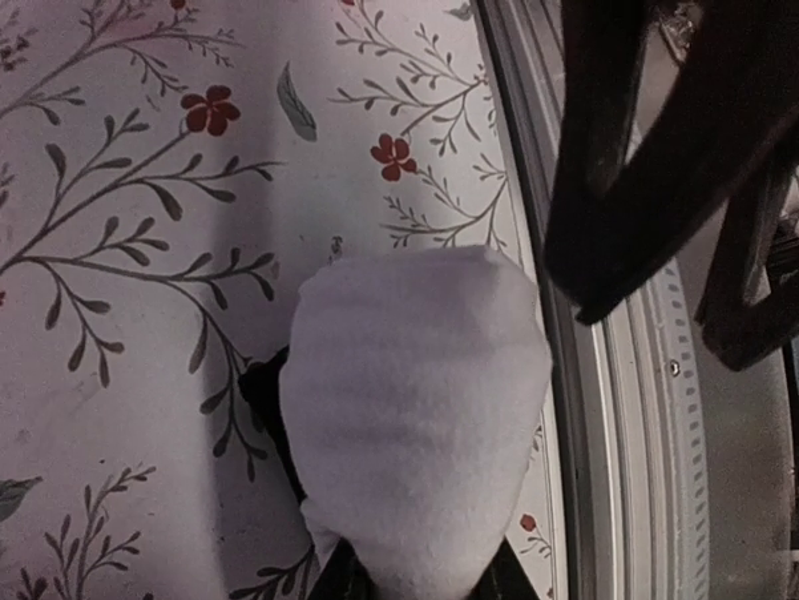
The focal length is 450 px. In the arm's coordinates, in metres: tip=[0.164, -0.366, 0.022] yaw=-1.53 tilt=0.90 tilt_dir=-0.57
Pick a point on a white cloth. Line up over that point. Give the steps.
White cloth: at (415, 378)
Where the gripper would land: (369, 523)
Offset right in the image ≈ -0.019 m (measured parallel to the ground, though from here the point appears right of the landing spot)
Offset up in the image ≈ 0.035 m
Image right, in the arm's axes = (cos(yaw), sin(yaw)) = (cos(-1.53), sin(-1.53)) = (0.041, -0.999)
Image up, in the arm's axes = (-sin(yaw), cos(yaw)) = (0.999, 0.041)
Move = offset right × image right + offset up × image up = -0.019 × (0.041, -0.999) + 0.035 × (0.999, 0.041) = (0.034, 0.020) m
Target = tip + move = (0.164, -0.366) + (0.034, 0.020) = (0.198, -0.346) m
Distance to move = √(0.034² + 0.020²) = 0.039 m
Lined up before the move (within 0.02 m)? 0.039 ≥ 0.02, so no
